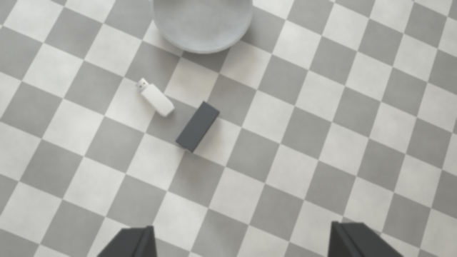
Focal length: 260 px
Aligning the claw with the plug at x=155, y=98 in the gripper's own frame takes 0.081 meters to the left and 0.005 meters up.
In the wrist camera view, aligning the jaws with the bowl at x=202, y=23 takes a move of 0.031 meters to the left and 0.086 meters up.
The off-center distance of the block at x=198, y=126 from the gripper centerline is 0.033 meters to the left.
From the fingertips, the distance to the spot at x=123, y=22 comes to 0.300 meters.
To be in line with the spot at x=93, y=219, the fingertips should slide 0.143 meters to the left.
